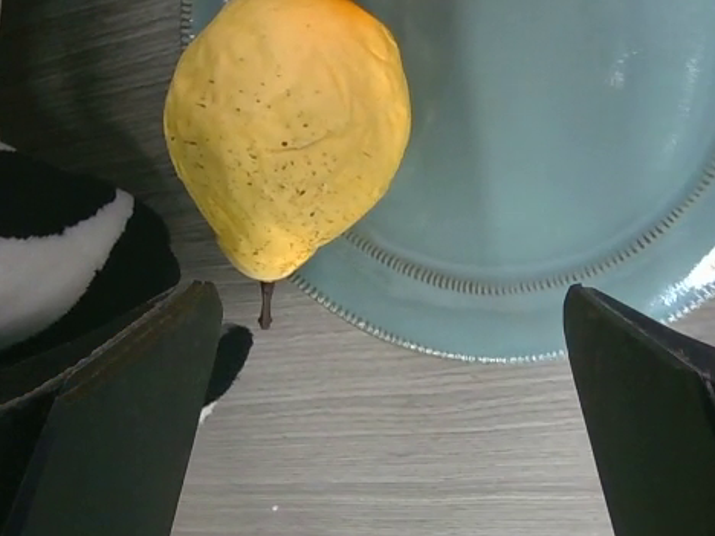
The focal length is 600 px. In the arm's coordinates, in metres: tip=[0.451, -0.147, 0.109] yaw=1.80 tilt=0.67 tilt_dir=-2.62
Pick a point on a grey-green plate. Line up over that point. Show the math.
Grey-green plate: pixel (636, 74)
Spot straight below the gripper: (441, 221)
Offset right in the image ≈ 0.064 m
Offset up in the image ≈ 0.054 m
Image right, in the arm's axes = (cos(yaw), sin(yaw)) = (cos(1.80), sin(1.80)) = (-0.227, 0.974)
Image up, in the arm's axes = (-sin(yaw), cos(yaw)) = (-0.974, -0.227)
Move = offset right × image right + offset up × image up = 0.064 × (-0.227, 0.974) + 0.054 × (-0.974, -0.227) = (-0.067, 0.050) m
New position = tip + move = (0.451, -0.147) + (-0.067, 0.050) = (0.384, -0.097) m
Distance to move = √((-0.067)² + 0.050²) = 0.084 m
Lined up to begin with (within 0.02 m)? 0.084 ≥ 0.02, so no
